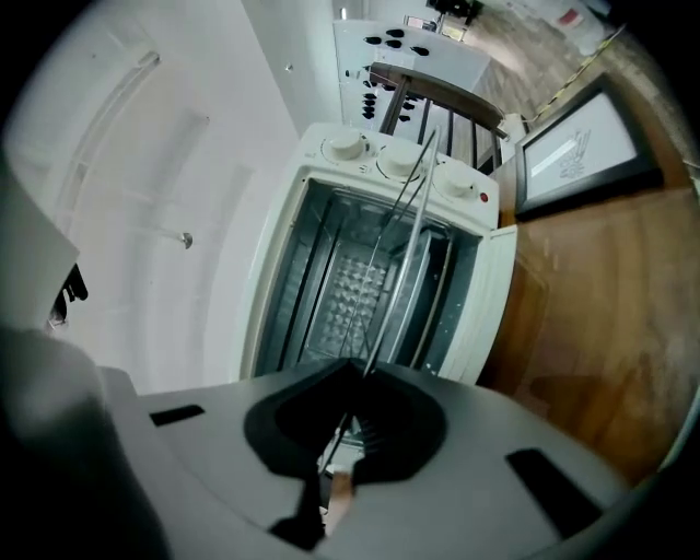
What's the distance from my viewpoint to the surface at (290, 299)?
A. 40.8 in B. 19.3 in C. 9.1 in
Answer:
C
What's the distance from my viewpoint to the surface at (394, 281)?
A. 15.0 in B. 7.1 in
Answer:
A
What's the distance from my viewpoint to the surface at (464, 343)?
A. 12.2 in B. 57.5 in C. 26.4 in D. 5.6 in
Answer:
D
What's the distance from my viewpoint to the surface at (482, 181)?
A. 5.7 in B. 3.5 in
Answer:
A
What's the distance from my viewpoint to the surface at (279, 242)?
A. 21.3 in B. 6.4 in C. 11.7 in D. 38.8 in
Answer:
B
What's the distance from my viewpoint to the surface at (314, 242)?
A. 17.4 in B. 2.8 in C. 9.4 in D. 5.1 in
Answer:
C
